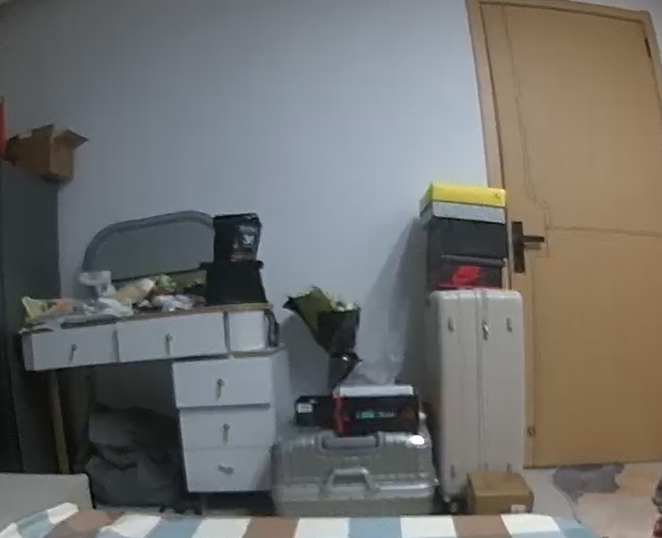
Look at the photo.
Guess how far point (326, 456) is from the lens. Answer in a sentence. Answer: Its depth is about 1.53 m.
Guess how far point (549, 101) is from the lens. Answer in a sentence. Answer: Its depth is about 2.28 m.
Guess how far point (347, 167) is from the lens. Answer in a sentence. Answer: Its depth is about 2.32 m.
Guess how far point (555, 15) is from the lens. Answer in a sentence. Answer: Its depth is about 2.31 m.
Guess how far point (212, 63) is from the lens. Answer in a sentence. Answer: Its depth is about 2.41 m.
